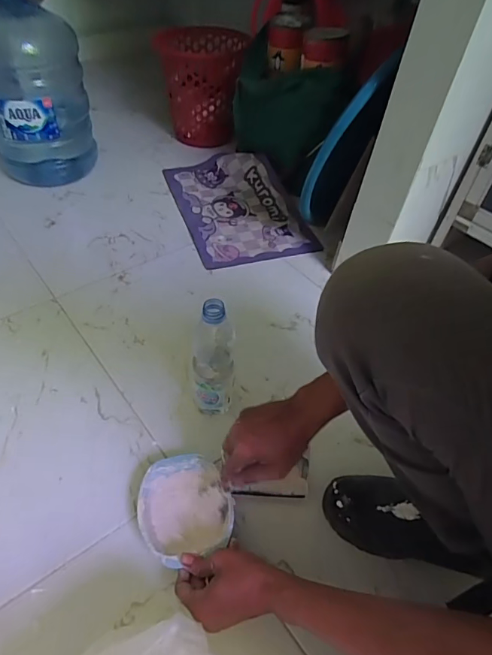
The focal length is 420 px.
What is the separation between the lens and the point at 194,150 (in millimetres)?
1360

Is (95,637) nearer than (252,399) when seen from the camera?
Yes

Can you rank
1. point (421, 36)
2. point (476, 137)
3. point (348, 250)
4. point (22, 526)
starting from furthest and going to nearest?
1. point (348, 250)
2. point (476, 137)
3. point (421, 36)
4. point (22, 526)

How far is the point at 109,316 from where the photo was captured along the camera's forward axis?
0.84 metres

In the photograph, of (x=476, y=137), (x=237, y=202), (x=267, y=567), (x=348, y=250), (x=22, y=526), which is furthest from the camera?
(x=237, y=202)

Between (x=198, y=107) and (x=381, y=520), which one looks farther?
(x=198, y=107)

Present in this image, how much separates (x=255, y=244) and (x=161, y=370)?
43.4 cm

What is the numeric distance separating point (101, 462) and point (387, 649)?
454mm

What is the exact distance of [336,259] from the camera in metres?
0.95

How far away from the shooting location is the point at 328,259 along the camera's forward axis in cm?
102.2

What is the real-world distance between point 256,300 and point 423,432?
0.62 meters

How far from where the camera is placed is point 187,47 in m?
1.34

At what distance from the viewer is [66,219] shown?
1.04 meters

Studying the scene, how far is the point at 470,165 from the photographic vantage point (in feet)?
2.69

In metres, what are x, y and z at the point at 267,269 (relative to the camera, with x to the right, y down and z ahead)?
(0.047, -0.134, 0.989)

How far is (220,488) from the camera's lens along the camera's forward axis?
1.880 feet

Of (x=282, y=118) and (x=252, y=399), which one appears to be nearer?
(x=252, y=399)

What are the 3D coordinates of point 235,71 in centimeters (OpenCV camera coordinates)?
(-3.2, -72.7, 121.8)

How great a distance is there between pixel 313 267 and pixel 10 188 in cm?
84.6

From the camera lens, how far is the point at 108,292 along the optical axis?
90.2cm

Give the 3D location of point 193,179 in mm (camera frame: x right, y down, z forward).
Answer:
(-154, -429, 1228)

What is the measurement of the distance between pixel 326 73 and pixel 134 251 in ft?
2.04

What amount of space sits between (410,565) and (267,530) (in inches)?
7.65
